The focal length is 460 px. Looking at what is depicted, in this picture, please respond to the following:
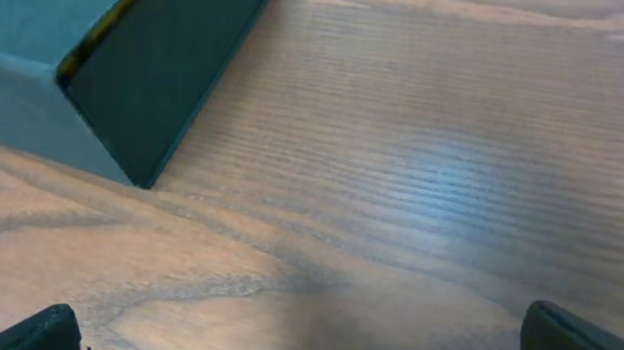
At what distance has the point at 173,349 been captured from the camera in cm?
19.0

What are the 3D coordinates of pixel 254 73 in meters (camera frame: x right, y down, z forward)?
(-0.035, -0.061, 0.271)

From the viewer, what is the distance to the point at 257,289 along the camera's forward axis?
0.660 feet

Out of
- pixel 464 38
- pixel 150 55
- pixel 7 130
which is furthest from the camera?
pixel 464 38

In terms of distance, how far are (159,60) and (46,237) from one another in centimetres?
10.5

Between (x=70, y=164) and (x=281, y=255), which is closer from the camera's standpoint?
(x=281, y=255)

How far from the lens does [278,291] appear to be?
0.200 metres

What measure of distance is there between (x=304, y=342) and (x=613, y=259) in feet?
0.446

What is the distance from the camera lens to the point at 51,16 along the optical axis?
17.3 centimetres

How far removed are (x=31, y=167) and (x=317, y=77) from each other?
169 millimetres

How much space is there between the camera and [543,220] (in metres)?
0.210

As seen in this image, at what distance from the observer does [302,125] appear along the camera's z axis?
24.8 cm

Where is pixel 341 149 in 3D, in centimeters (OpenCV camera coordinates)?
(1.5, -1.4, 23.8)

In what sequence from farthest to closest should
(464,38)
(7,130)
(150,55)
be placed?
(464,38)
(7,130)
(150,55)

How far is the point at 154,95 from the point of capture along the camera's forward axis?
21.3 cm

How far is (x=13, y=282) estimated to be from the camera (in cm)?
21.0

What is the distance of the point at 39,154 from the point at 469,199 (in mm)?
227

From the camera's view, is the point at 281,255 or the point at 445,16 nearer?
the point at 281,255

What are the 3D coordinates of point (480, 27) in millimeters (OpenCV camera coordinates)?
(102, -90, 279)

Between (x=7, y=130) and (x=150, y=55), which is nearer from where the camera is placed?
(x=150, y=55)

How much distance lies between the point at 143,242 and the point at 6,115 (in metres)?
0.089

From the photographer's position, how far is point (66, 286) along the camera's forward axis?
8.15 inches

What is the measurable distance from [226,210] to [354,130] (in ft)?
0.259
